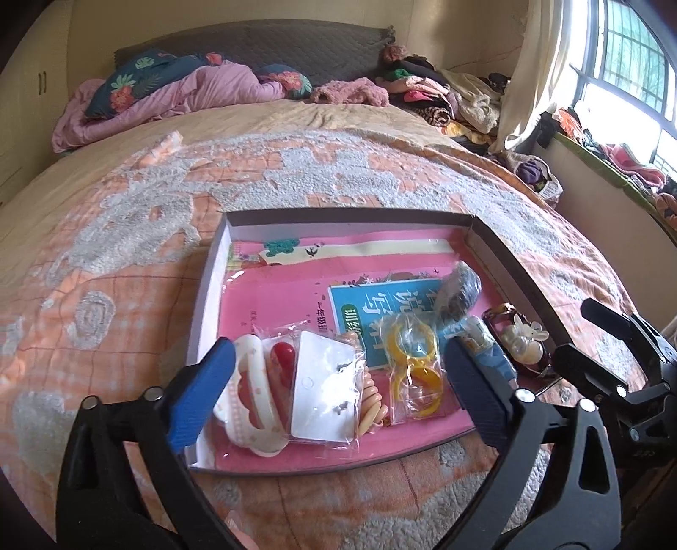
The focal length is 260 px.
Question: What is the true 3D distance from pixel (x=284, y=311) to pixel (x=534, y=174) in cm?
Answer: 155.5

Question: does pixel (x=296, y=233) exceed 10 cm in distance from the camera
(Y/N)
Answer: Y

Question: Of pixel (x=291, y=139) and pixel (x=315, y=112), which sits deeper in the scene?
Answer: pixel (x=315, y=112)

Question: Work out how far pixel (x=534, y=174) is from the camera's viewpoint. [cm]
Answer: 108.3

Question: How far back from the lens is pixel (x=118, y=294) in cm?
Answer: 18.3

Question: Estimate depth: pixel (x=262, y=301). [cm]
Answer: 20.7

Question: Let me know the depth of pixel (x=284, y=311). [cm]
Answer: 20.2

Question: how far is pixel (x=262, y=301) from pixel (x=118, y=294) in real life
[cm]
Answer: 14.9

